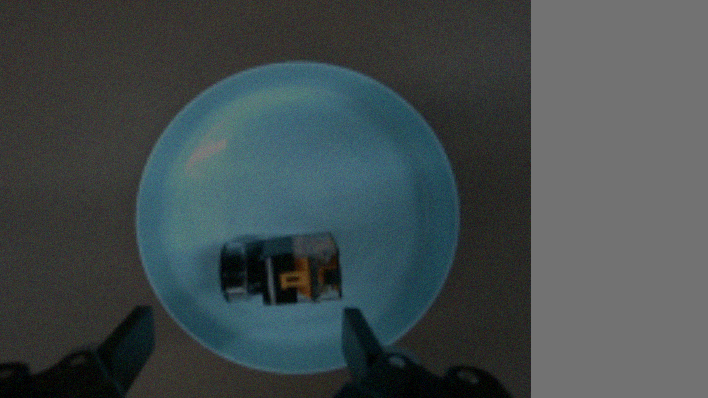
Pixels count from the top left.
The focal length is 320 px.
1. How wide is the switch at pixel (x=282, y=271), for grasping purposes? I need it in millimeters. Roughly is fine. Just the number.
38
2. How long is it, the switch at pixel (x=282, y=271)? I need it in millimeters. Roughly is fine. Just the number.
66
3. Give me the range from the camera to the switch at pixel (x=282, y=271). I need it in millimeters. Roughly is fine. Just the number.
175
